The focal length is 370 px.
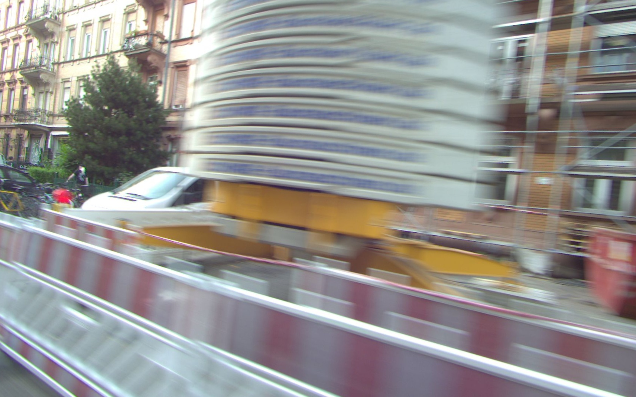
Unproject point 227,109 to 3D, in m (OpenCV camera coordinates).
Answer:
(-0.93, -0.89, 3.81)

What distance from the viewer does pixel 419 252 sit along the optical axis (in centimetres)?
592

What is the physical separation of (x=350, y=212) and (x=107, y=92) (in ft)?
55.8

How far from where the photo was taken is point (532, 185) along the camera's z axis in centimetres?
1098

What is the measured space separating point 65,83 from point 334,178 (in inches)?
1189

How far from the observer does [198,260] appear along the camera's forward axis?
6.96 metres

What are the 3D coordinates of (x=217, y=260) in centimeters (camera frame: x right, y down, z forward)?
(-212, 127, 770)

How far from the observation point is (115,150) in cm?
1643

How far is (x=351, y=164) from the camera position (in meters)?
3.28

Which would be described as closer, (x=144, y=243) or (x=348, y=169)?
(x=348, y=169)

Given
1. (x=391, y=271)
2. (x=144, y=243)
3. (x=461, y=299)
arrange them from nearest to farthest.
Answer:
1. (x=391, y=271)
2. (x=144, y=243)
3. (x=461, y=299)

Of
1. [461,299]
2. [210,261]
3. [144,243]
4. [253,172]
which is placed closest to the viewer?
[253,172]

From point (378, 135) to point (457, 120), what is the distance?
75 centimetres

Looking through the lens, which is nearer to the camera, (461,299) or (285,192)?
(285,192)

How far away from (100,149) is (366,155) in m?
16.4

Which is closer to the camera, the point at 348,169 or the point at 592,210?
the point at 348,169

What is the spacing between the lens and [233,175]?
3.68 metres

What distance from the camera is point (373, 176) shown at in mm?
3270

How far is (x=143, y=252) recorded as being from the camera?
6157 mm

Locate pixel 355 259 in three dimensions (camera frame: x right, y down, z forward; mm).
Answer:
(483, 756, 4724)

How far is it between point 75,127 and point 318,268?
1600 centimetres

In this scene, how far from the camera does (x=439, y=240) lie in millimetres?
12047

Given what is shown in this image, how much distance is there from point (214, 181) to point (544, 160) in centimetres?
1044
